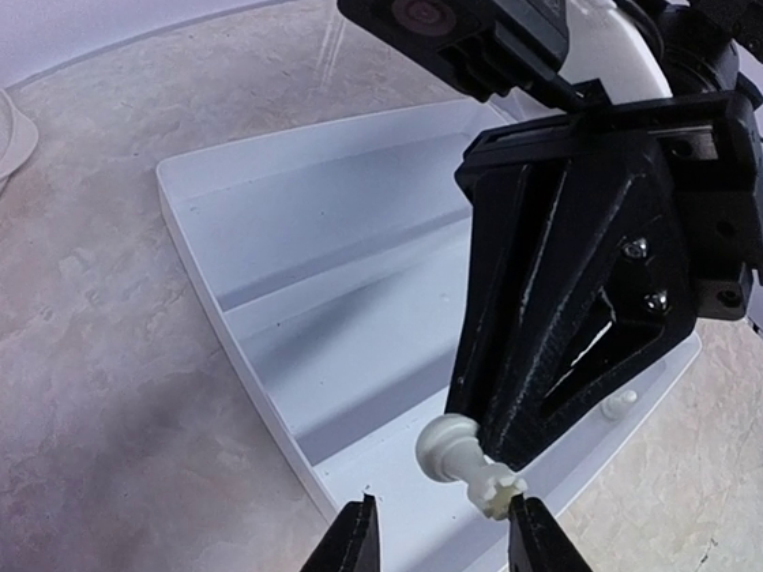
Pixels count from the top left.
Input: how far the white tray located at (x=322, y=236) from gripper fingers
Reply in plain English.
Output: I estimate 221 millimetres.
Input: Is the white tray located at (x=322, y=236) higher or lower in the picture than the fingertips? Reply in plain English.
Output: In the picture, the white tray located at (x=322, y=236) appears higher than the fingertips.
